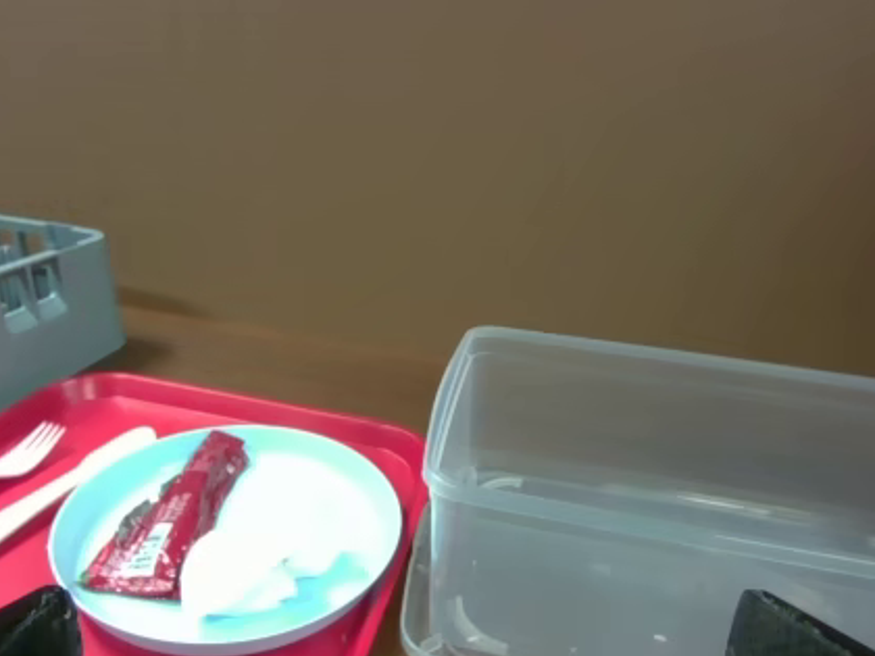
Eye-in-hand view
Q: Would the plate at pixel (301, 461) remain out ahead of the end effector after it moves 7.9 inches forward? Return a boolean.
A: True
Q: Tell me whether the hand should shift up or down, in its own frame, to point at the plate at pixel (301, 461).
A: Down
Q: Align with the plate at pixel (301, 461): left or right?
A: left
